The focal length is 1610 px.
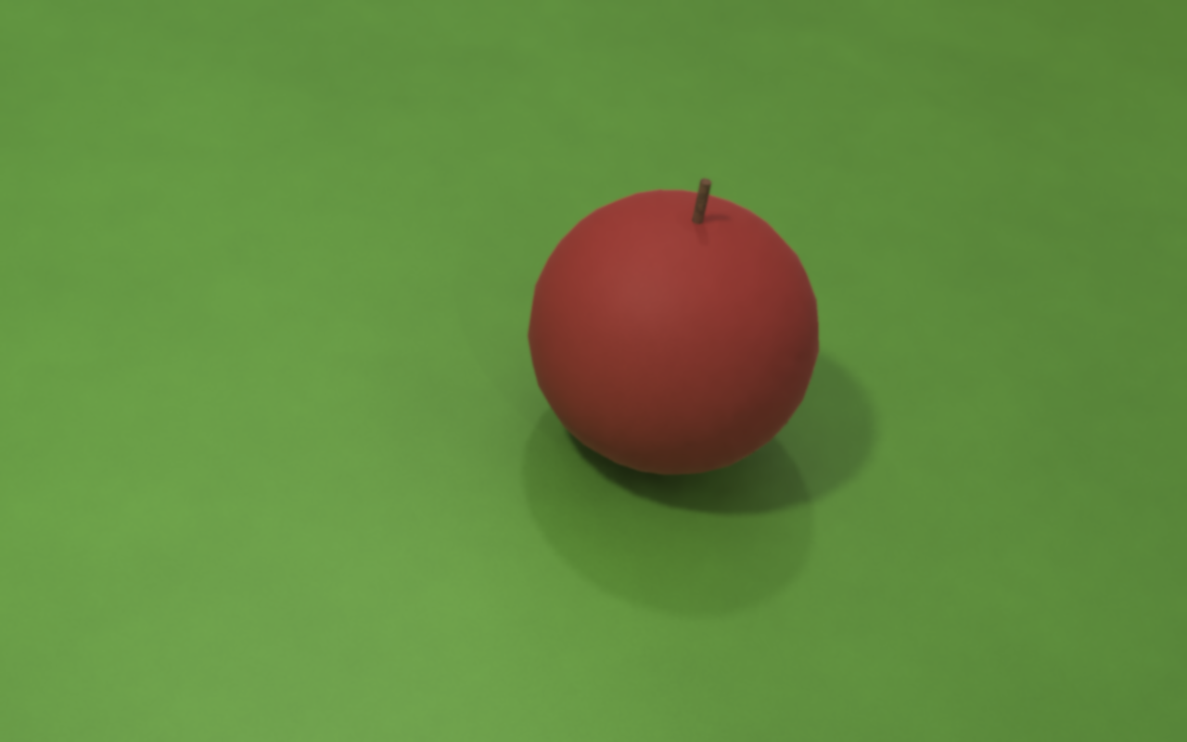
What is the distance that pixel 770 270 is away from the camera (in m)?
0.35

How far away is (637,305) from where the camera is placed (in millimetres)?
337

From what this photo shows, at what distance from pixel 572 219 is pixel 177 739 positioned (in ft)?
0.67

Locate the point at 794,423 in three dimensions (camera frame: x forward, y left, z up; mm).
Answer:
(397, -50, -13)

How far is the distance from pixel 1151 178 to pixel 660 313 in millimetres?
253

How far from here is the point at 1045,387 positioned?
1.389ft

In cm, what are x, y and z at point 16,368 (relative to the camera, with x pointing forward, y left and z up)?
(37.2, 13.3, 0.1)

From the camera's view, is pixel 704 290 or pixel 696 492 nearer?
pixel 704 290

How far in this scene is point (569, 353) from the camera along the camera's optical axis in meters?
0.34

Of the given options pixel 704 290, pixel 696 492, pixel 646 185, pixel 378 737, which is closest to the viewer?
pixel 378 737

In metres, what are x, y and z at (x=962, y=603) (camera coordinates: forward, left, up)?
(0.356, -0.082, -0.051)

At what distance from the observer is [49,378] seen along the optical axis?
0.37m

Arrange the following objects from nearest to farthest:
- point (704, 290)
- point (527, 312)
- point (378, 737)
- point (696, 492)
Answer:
point (378, 737) < point (704, 290) < point (696, 492) < point (527, 312)

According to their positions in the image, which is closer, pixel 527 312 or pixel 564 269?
pixel 564 269

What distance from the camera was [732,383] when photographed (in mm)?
339

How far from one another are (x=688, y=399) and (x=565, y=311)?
0.108ft

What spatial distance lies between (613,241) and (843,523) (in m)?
0.09

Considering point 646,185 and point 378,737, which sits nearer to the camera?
point 378,737

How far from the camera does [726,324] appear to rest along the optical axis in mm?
337

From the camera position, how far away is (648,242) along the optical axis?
0.34m

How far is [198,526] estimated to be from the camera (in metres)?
0.34

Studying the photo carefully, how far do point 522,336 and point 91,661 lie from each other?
0.465 ft

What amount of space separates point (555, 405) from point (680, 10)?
25.1 cm
